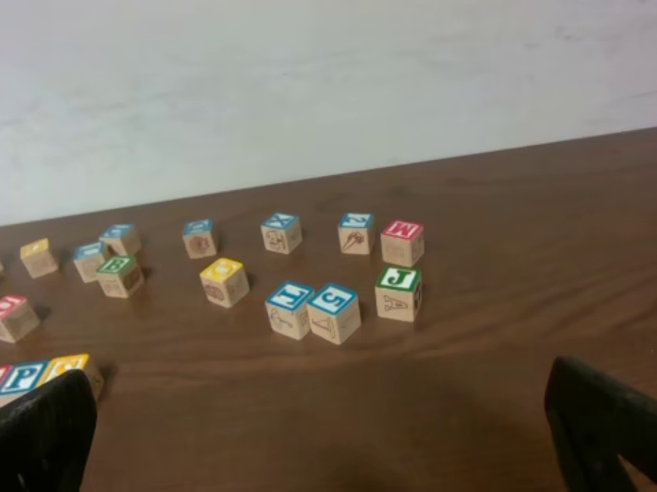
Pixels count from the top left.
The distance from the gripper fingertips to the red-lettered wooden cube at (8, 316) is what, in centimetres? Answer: about 40.3 centimetres
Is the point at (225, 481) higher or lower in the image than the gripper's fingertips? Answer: lower
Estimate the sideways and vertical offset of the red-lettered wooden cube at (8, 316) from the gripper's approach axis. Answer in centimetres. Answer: left 27.1 centimetres, down 15.1 centimetres
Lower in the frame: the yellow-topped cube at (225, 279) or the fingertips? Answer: the fingertips
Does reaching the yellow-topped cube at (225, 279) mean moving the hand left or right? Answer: left
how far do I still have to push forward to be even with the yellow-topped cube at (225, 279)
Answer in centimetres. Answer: about 26.5 centimetres
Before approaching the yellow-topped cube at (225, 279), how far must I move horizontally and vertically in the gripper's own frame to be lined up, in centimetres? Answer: left 7.5 centimetres, down 11.7 centimetres
